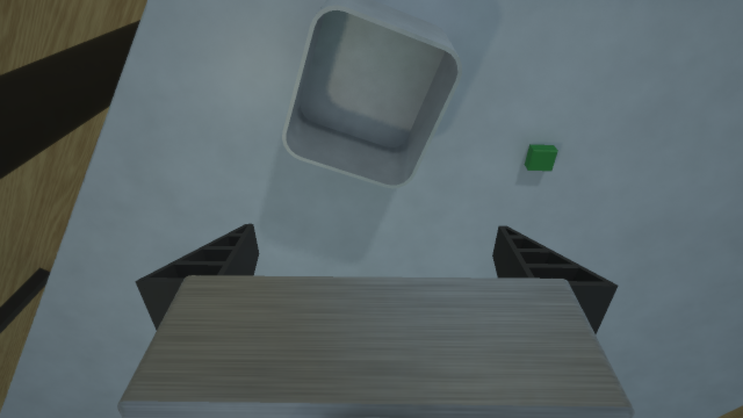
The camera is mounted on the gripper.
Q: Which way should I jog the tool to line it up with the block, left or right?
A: Easy: right.
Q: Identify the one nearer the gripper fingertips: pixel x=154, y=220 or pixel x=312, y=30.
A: Pixel x=312, y=30 sits closer.
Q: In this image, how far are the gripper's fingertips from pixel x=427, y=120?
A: The fingertips are 19.6 centimeters from pixel x=427, y=120.
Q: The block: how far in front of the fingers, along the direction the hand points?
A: Roughly 22.2 centimeters.
